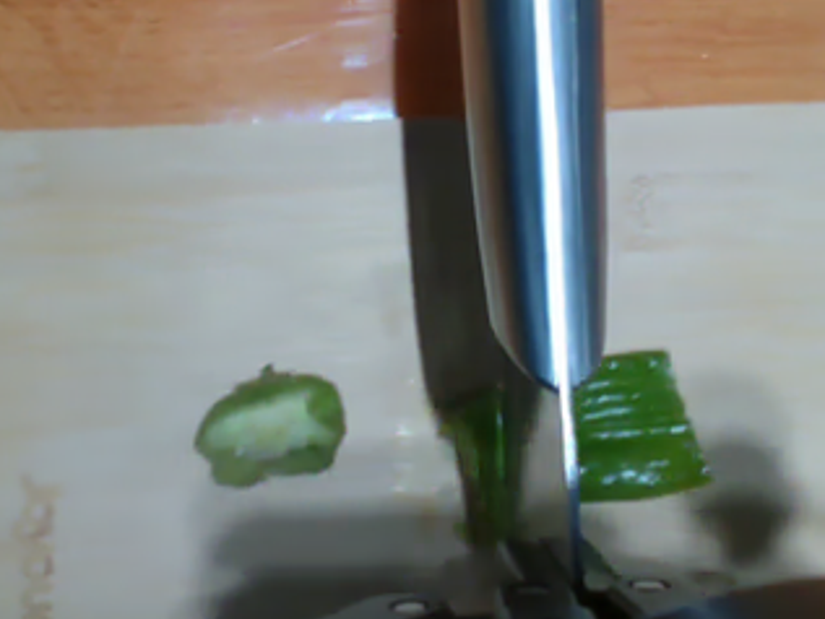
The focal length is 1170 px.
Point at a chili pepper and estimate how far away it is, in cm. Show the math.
Pixel: (269, 433)
Opposite edges: (197, 439), (343, 409)
Span in pixels = sqrt((343 - 197)**2 + (439 - 409)**2) = 149 px
Physical span ~ 3.6 cm
Depth = focal length * physical span / span in pixels = 1170 * 3.6 / 149 = 28.3 cm
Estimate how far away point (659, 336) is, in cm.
29.1
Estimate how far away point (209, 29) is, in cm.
31.1
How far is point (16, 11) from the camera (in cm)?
31.0
